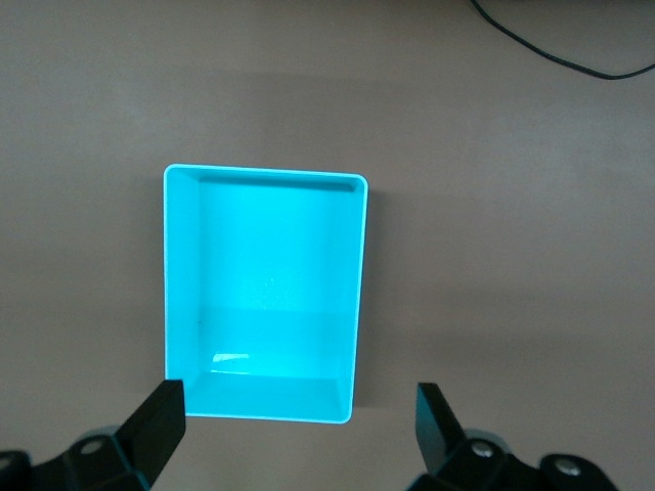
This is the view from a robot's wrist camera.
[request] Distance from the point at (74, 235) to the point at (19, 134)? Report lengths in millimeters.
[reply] 144 millimeters
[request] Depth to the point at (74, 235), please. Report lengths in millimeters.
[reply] 528 millimeters
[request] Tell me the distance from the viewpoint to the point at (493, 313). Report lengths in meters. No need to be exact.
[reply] 0.55 meters
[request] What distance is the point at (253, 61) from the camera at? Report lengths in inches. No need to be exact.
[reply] 20 inches
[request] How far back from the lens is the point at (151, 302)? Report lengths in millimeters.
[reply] 544 millimeters
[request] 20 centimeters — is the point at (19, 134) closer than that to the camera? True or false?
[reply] false
